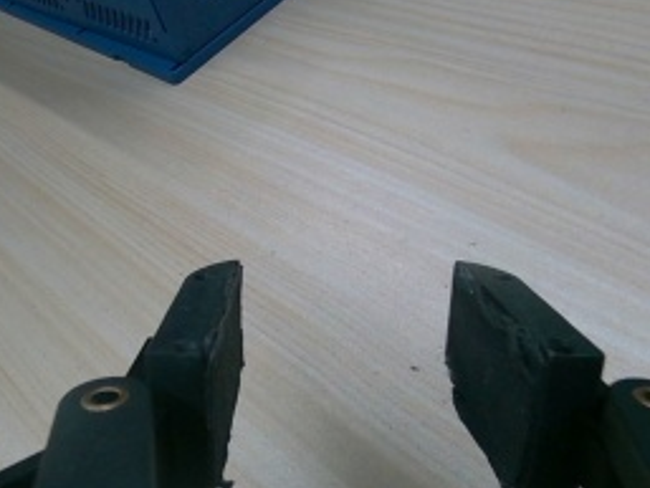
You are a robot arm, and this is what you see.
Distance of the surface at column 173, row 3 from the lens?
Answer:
237 mm.
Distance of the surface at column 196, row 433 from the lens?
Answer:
72 mm.
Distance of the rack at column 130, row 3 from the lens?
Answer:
243 mm.
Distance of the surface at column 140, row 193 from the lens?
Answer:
211 mm.
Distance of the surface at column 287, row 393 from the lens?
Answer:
149 mm.
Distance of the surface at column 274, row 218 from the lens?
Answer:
190 mm.
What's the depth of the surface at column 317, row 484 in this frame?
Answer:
133 mm.
